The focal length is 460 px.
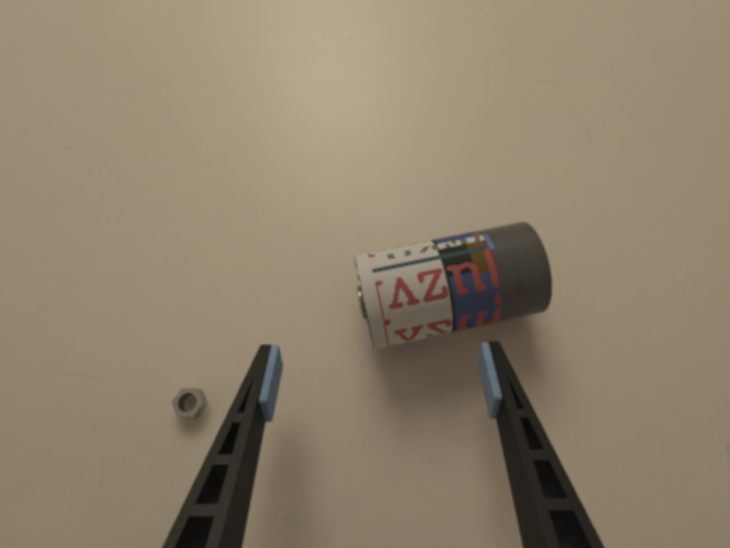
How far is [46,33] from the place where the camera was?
0.772ft

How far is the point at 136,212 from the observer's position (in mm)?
197

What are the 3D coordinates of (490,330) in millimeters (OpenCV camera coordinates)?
(47, 21, 171)

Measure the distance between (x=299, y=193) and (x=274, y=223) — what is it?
0.055ft

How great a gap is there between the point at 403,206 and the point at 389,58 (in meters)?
0.081

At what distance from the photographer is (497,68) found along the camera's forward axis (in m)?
0.214

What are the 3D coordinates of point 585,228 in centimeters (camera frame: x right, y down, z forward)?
(9.0, -1.8, 18.3)

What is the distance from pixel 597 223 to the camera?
0.184 metres

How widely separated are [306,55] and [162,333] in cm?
14.4

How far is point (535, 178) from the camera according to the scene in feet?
0.631

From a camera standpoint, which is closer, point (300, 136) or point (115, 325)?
point (115, 325)

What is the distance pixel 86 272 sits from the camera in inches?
7.40

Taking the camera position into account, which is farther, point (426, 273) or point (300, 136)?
point (300, 136)

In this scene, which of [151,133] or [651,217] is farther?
[151,133]

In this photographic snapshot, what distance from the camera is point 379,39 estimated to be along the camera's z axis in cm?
22.4

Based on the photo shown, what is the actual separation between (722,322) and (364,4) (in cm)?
21.5

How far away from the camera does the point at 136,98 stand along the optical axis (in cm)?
21.8

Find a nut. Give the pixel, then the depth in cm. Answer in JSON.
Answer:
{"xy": [181, 398], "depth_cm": 16.5}

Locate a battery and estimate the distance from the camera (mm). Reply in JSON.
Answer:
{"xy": [452, 283], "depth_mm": 144}
